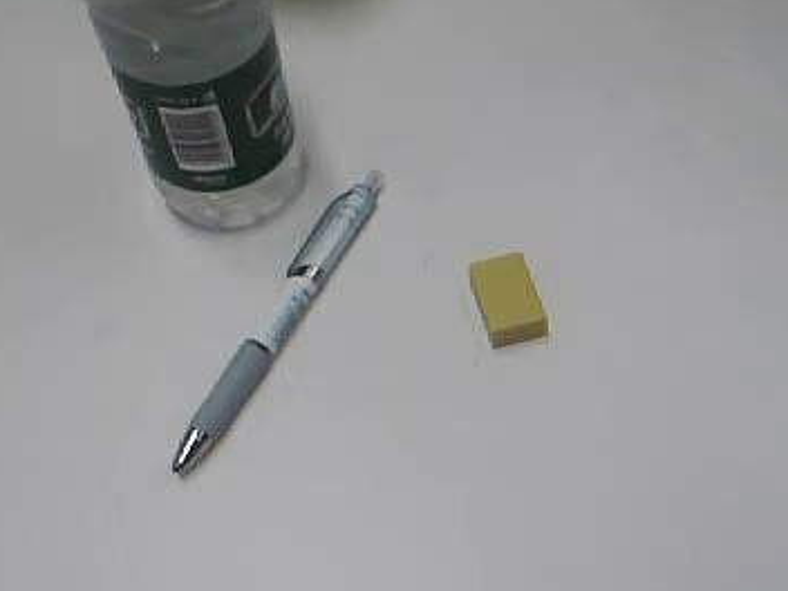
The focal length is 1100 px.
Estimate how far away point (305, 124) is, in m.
0.462
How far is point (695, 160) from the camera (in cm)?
44.5
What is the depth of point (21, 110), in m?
0.471
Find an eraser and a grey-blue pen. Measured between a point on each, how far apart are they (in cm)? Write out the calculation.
Eraser: pixel (513, 316), depth ≈ 39.7 cm
Grey-blue pen: pixel (350, 211), depth ≈ 43.0 cm
Offset in the image plane ≈ 7.6 cm
Depth offset = 43.0 − 39.7 = 3.3 cm
Distance = √(offset in the image plane² + depth offset²) = √(7.6² + 3.3²) = 8.3 cm
